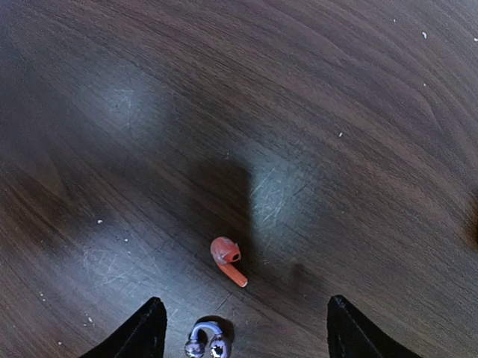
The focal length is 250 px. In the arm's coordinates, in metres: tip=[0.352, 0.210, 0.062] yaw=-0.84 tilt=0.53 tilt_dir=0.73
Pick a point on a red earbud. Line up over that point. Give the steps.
Red earbud: at (225, 259)
Where the gripper would land: (246, 281)
Gap right in the picture ≈ -0.011 m
Gap up in the picture ≈ 0.016 m
Picture right, in the arm's axes = (cos(yaw), sin(yaw)) = (cos(-0.84), sin(-0.84)) = (0.667, -0.745)
Picture up, in the arm's axes = (-sin(yaw), cos(yaw)) = (0.745, 0.667)
Move = gap right × picture right + gap up × picture up = -0.011 × (0.667, -0.745) + 0.016 × (0.745, 0.667) = (0.005, 0.019) m
Target = tip + move = (0.352, 0.210) + (0.005, 0.019) = (0.357, 0.229) m
Length of the move = √(0.005² + 0.019²) = 0.01965 m
Lined up already (within 0.02 m)? 0.01965 < 0.02, so yes
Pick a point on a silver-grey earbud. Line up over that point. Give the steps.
Silver-grey earbud: at (219, 348)
Where the gripper would land: (246, 281)
Gap right in the picture ≈ -0.017 m
Gap up in the picture ≈ -0.041 m
Picture right, in the arm's axes = (cos(yaw), sin(yaw)) = (cos(-0.84), sin(-0.84)) = (0.667, -0.745)
Picture up, in the arm's axes = (-sin(yaw), cos(yaw)) = (0.745, 0.667)
Move = gap right × picture right + gap up × picture up = -0.017 × (0.667, -0.745) + (-0.041) × (0.745, 0.667) = (-0.042, -0.015) m
Target = tip + move = (0.352, 0.210) + (-0.042, -0.015) = (0.310, 0.195) m
Length of the move = √((-0.042)² + (-0.015)²) = 0.045 m
Lined up already (within 0.02 m)? 0.045 ≥ 0.02, so no
